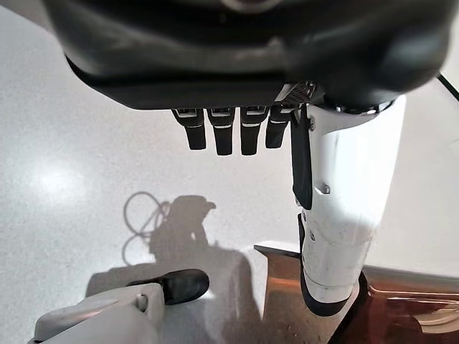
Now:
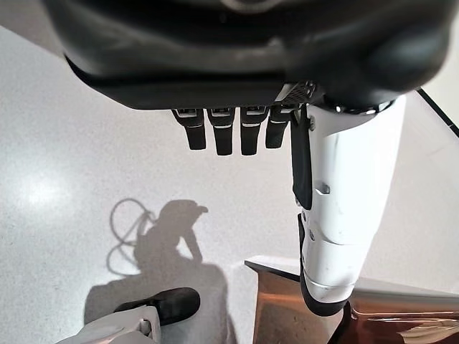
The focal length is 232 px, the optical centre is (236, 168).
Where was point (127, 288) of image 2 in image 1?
[137, 268]
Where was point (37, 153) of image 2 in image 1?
[49, 135]
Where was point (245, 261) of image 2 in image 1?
[255, 246]
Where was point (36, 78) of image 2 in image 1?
[48, 63]
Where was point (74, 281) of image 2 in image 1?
[85, 259]
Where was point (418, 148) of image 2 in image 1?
[436, 136]
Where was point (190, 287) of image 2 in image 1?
[199, 269]
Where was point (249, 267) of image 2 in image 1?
[259, 252]
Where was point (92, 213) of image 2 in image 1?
[102, 194]
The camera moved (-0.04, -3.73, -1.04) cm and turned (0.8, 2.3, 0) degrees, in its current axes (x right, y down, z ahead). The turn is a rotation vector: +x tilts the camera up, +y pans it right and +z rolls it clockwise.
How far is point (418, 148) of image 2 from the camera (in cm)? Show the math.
Same point in image 1: (436, 136)
Lens distortion: small
With the camera's turn undone = (436, 136) rotated by (-0.8, -2.3, 0) degrees = (420, 140)
Shift in y = 140 - 148 = -8 px, too small to triangulate
Depth by eye ≈ 112.7 cm
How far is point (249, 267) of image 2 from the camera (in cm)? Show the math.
Same point in image 1: (259, 252)
Lens distortion: small
With the camera's turn undone = (259, 252) rotated by (-0.8, -2.3, 0) degrees = (250, 255)
Shift in y = 255 - 267 = -12 px
Pixels from centre = 255 - 168 = 87 px
Depth = (focal length * move down - pixels from centre * move ahead) / shift = (232 * (-3.73) - 87 * (-1.04)) / (-12) = (-865.36 - (-90.48)) / (-12) = -774.88 / (-12) = 64.6 cm
